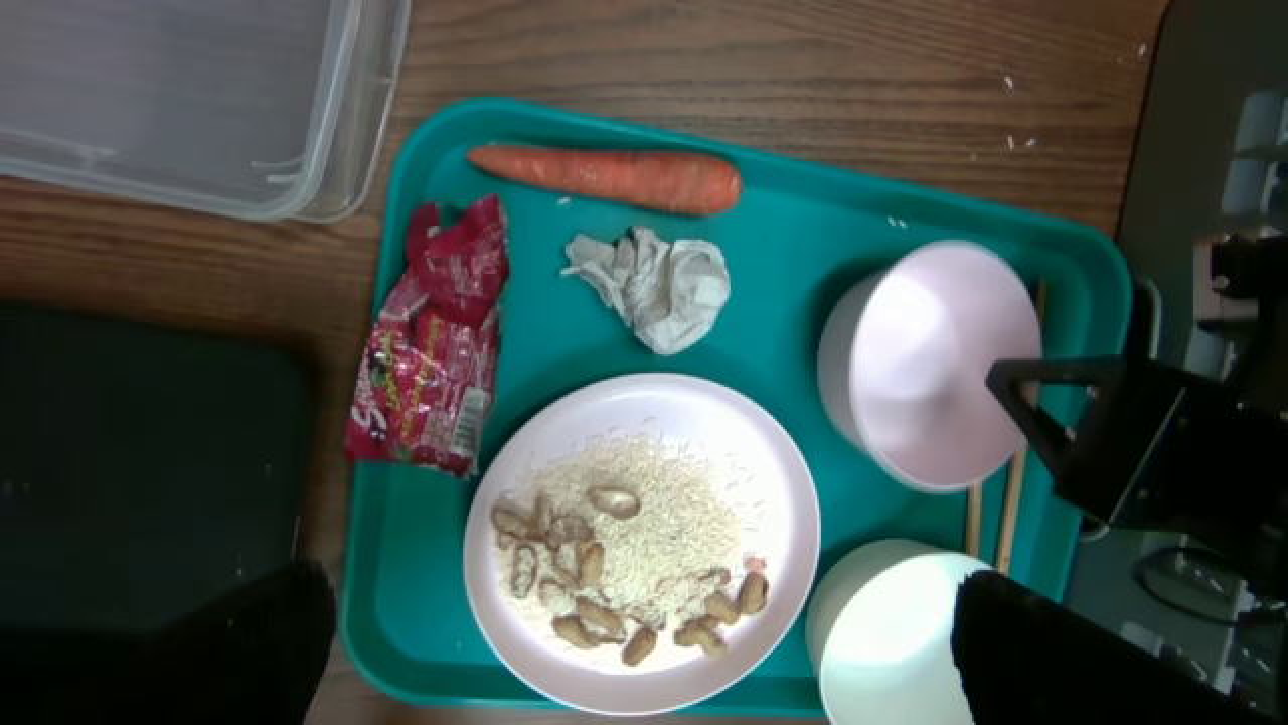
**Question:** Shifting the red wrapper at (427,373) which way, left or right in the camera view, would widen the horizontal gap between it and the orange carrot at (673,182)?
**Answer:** Left.

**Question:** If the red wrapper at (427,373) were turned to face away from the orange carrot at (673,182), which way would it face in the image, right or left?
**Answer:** Left.

